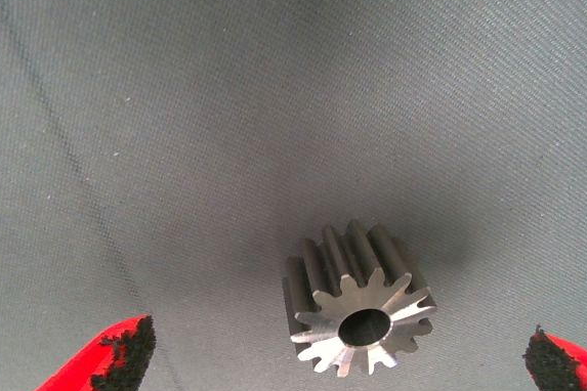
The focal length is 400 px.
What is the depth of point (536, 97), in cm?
11.0
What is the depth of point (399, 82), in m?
0.102
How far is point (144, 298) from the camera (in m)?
0.128
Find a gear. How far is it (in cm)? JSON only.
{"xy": [360, 300], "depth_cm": 10.6}
